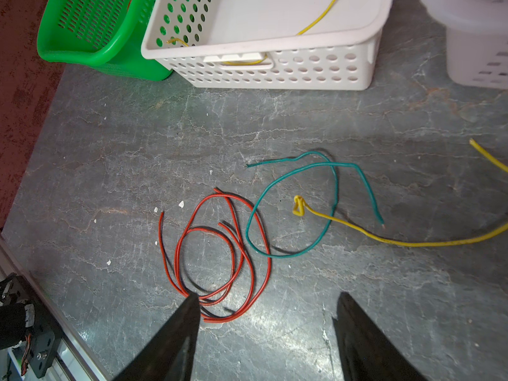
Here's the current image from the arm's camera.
Q: Which way must you shift to be aligned with the yellow length at column 301, row 204: left or right?
A: right
Q: Please report the left/right offset of the white basket at column 239, row 30 from the gripper. Use inches.
A: left by 1.5 inches
Q: Given the gripper's current pointing direction, how far ahead of the fingertips is the white basket at column 239, row 30, in inches?
A: about 11.5 inches
Q: Please report the distance between the lens and the yellow length at column 301, row 204. Use inches.
A: about 8.7 inches
